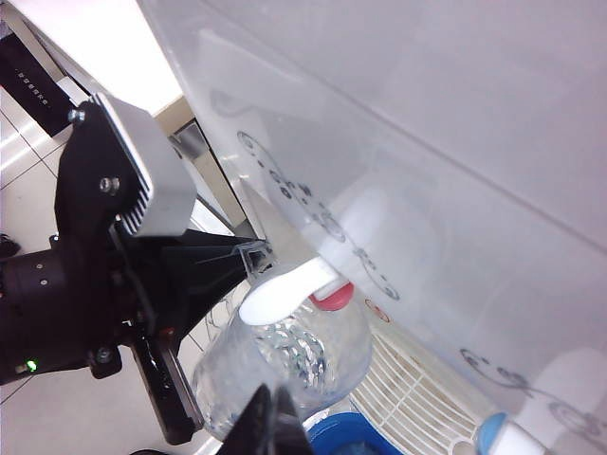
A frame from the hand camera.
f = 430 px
From the lens, the spot at [569, 244] is about 2.8 inches away.
From where the picture was taken, the spot at [467, 85] is about 2.5 inches away.
Looking at the spot at [562, 159] and the spot at [193, 158], what sits nearer the lens is the spot at [562, 159].
The distance between the lens and the spot at [71, 328] is 7.7 inches.
Straight-line distance, the spot at [569, 244] to the spot at [375, 373]: 13.1 inches.
